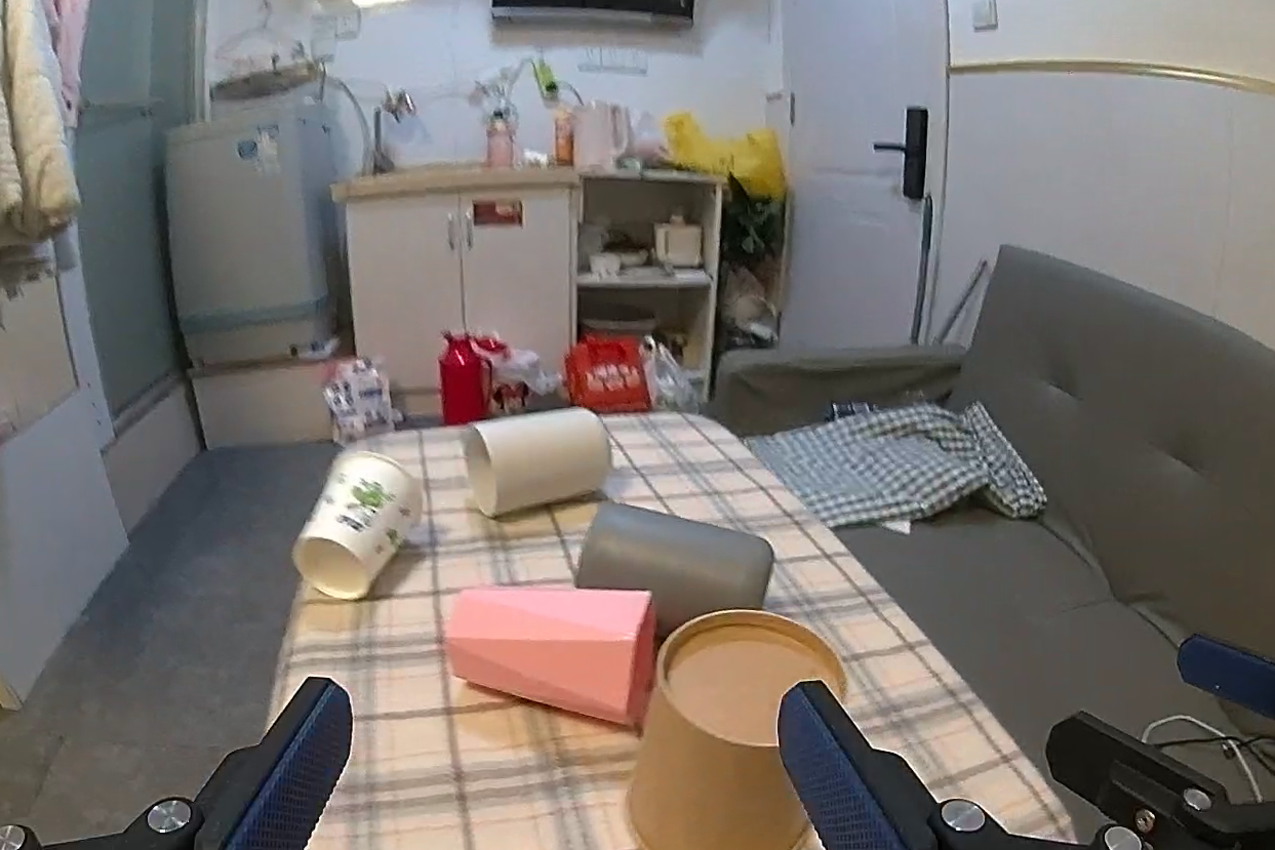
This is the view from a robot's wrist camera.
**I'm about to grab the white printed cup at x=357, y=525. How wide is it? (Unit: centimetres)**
Best guess: 6 cm.

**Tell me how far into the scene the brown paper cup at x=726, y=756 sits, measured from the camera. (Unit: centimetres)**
The camera is 20 cm from the brown paper cup at x=726, y=756.

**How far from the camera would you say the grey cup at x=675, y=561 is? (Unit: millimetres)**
Looks like 334 mm.

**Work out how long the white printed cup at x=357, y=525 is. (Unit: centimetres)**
Estimated 10 cm.

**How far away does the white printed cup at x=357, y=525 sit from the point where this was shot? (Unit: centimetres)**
Roughly 38 cm from the viewpoint.

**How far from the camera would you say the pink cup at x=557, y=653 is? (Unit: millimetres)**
291 mm.

